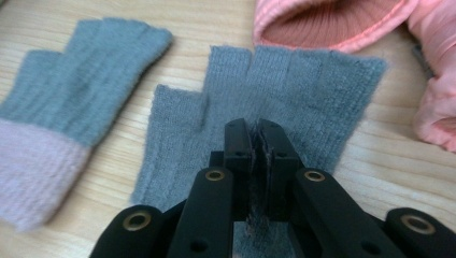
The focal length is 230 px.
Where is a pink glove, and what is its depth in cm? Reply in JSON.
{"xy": [341, 25], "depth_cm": 13.9}
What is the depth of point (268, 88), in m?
0.10
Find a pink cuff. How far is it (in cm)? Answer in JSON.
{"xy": [43, 158], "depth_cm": 13.4}
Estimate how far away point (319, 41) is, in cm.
14.4
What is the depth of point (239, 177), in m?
0.07
